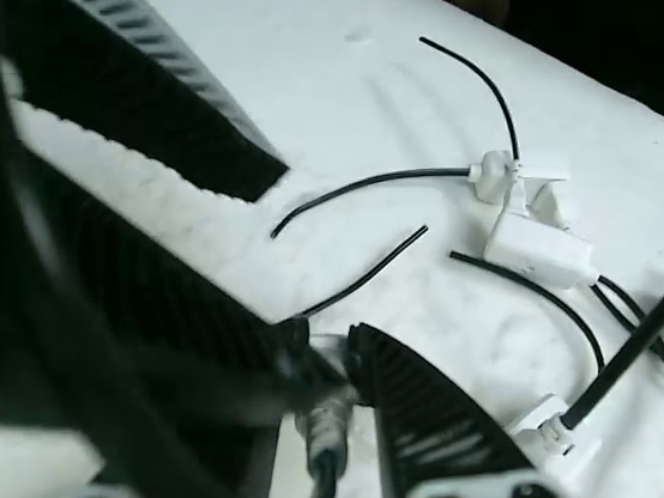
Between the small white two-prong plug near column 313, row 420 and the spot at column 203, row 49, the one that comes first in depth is the small white two-prong plug near column 313, row 420.
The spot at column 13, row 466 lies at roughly 20.5 cm from the camera.
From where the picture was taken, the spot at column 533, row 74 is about 43.0 cm away.
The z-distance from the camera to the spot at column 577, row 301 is 28.3 cm.
